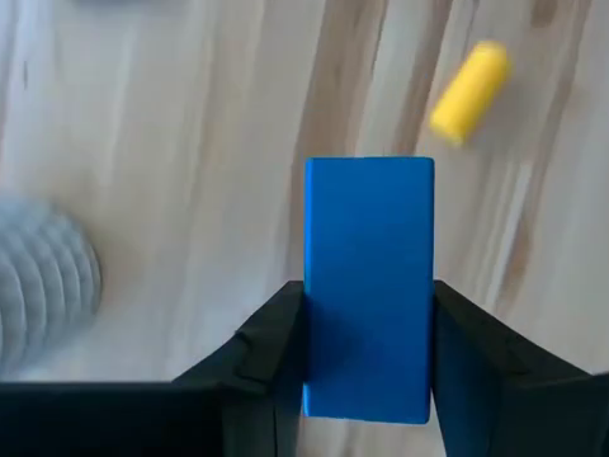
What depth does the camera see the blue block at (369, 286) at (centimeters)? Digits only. 9
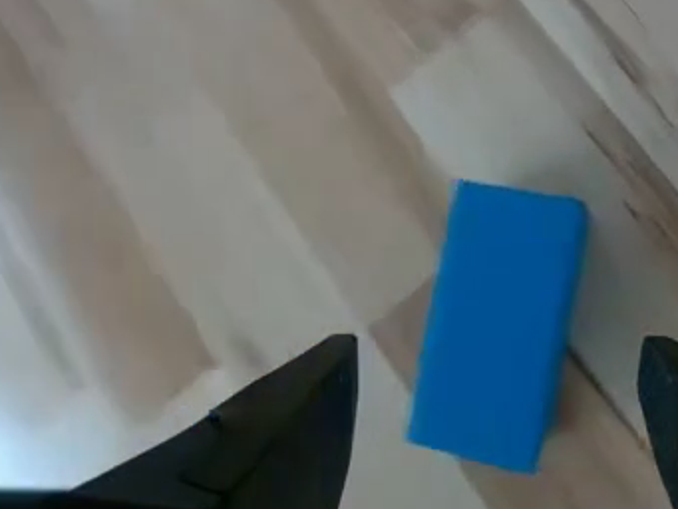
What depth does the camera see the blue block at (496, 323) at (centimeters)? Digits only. 14
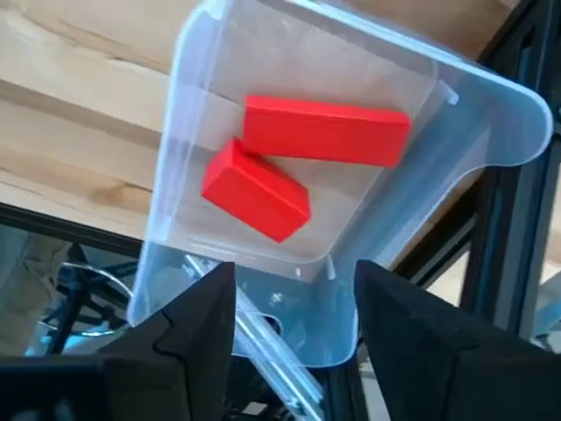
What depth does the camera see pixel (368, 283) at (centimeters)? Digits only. 9
